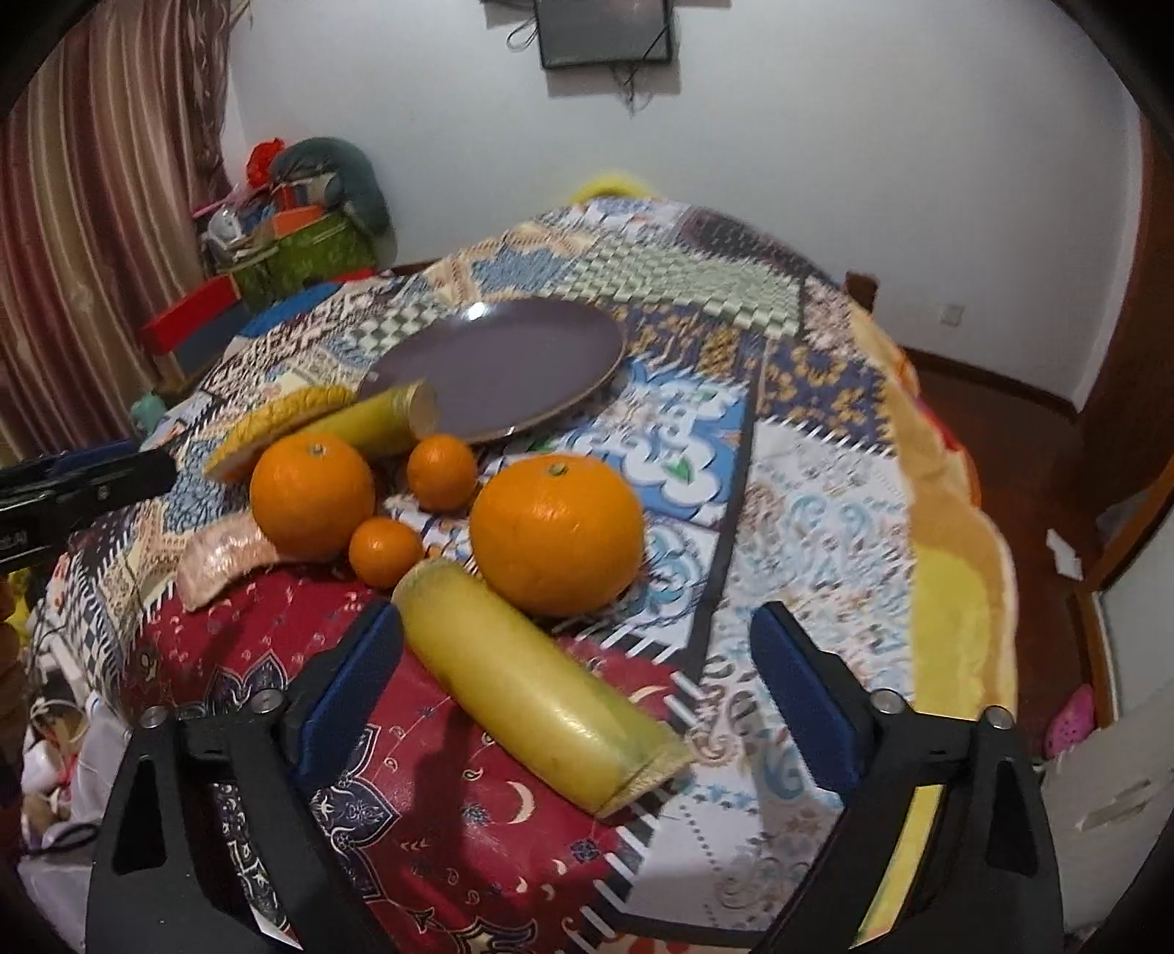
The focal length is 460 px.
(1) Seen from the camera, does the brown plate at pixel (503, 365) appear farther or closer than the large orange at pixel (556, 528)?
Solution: farther
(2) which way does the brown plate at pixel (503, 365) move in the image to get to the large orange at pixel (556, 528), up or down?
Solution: down
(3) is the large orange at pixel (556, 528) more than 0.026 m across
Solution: Yes
